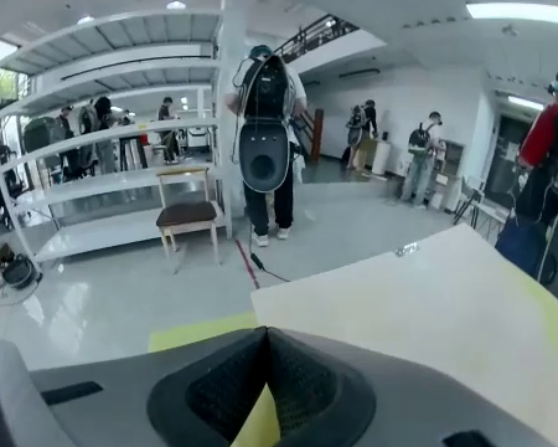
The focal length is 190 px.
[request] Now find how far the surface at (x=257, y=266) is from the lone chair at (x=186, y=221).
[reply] approx. 0.593 metres
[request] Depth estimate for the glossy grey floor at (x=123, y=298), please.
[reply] approx. 0.937 metres
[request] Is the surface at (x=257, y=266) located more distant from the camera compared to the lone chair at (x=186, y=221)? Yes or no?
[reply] yes
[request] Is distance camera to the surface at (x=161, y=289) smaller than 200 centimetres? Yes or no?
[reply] yes
